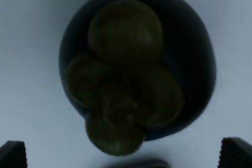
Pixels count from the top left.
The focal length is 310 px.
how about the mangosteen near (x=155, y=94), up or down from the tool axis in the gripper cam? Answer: up
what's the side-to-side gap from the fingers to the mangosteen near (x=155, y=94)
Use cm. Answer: 1 to the right
